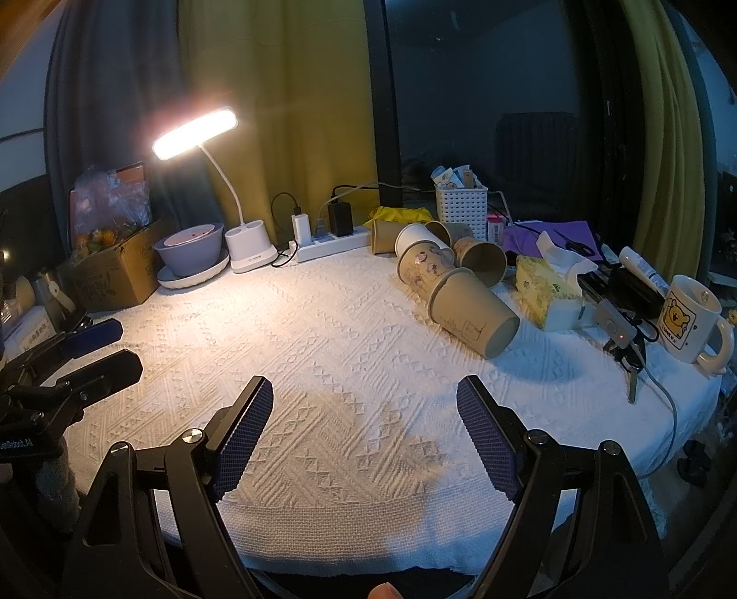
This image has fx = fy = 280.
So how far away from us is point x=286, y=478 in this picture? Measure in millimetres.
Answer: 183 mm.
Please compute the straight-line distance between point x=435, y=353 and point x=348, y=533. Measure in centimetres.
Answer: 19.9 cm.
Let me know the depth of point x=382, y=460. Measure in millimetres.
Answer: 195 mm.
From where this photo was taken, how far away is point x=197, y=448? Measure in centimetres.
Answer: 6.5 cm.
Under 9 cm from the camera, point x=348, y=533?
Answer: No.
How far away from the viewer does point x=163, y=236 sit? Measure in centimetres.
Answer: 53.3 cm.
